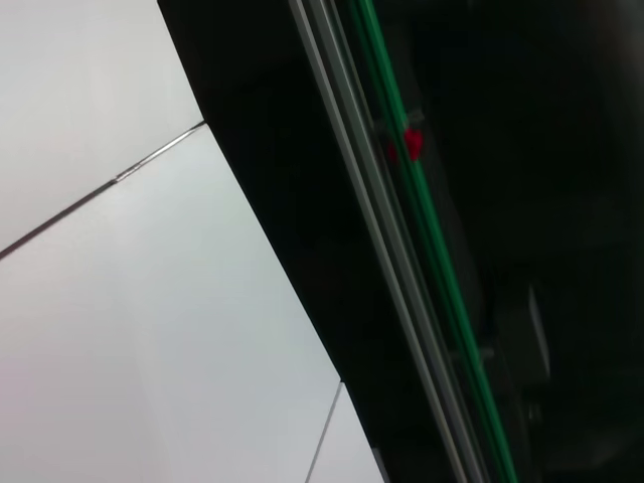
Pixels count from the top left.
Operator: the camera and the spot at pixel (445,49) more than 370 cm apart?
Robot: No
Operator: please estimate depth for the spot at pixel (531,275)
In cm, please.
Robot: 240.2 cm
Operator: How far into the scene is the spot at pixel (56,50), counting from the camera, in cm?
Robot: 53.1 cm
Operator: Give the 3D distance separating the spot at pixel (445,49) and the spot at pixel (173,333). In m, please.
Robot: 1.796 m
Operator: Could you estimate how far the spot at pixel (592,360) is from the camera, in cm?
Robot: 250.5 cm
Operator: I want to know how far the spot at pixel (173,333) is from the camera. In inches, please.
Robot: 21.6 in
